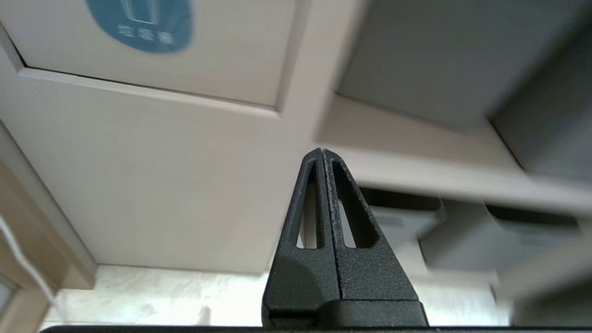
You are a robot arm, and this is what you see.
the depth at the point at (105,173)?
Approx. 48.0 cm.

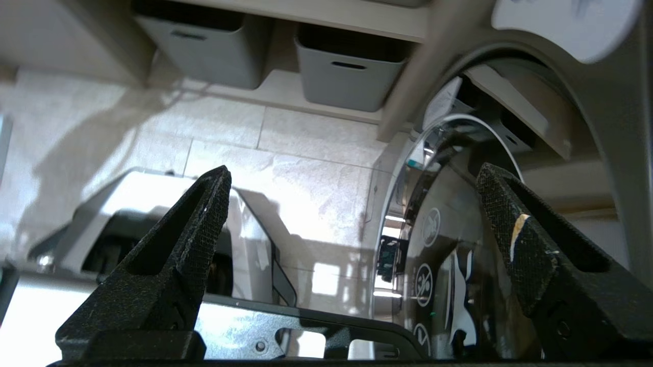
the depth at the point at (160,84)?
Approx. 99.8 cm.

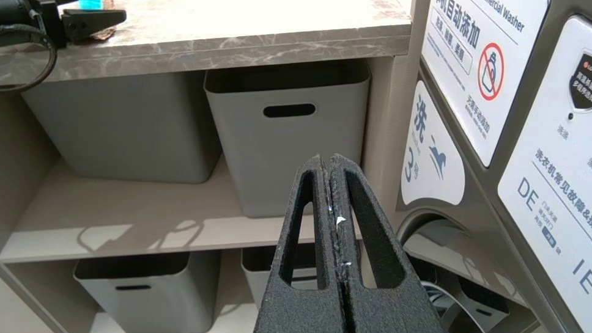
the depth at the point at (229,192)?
Approx. 84.0 cm.

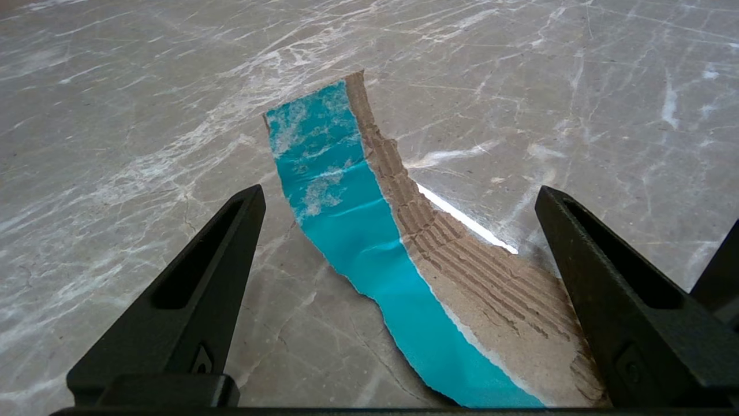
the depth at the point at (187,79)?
Approx. 22.2 cm.

